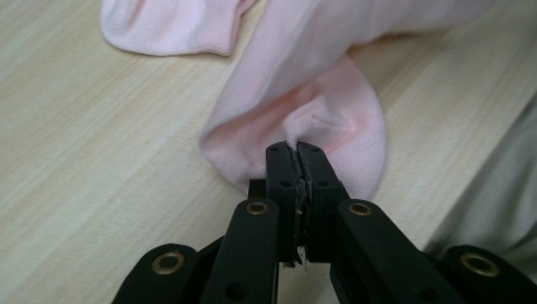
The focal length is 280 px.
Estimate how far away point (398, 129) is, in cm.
11.9
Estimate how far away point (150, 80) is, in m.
0.129
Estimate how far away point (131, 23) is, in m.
0.136
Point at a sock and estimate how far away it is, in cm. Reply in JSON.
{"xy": [161, 28], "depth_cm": 13.5}
